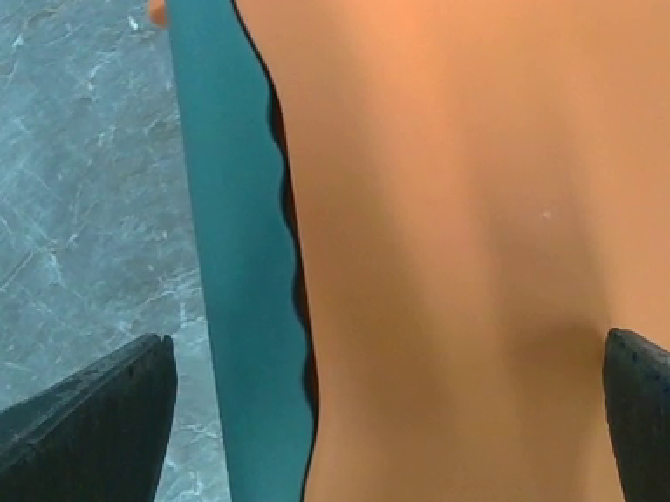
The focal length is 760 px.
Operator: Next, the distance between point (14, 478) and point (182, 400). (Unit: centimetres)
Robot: 24.3cm.
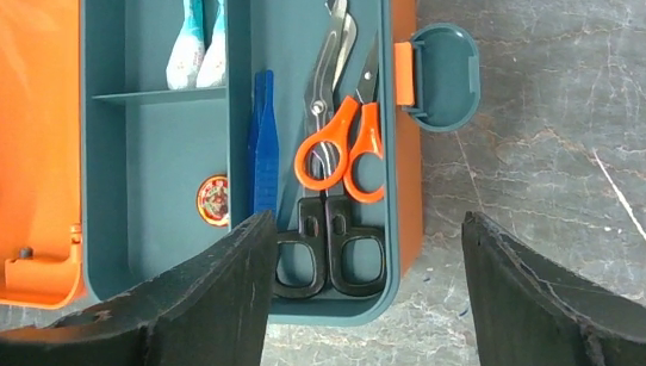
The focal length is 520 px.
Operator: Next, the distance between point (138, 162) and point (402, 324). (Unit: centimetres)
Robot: 19.4cm.
